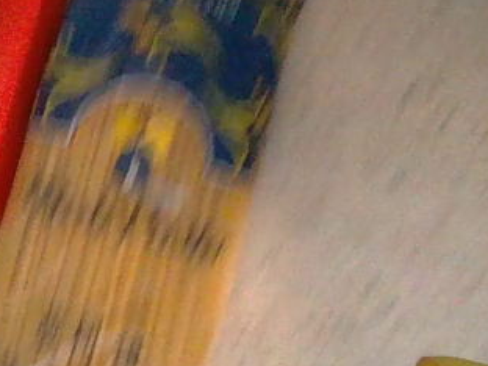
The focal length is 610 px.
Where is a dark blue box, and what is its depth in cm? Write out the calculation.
Position in the image: (122, 251)
Edge pixels: (1, 226), (225, 287)
Span in the image = sqrt((225 - 1)**2 + (287 - 226)**2) = 232 px
Real span ~ 7.4 cm
Distance = focal length * real span / span in the image = 610 * 7.4 / 232 = 19.5 cm
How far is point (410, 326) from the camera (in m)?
0.203
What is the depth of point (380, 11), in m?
0.220
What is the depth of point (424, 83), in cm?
21.5
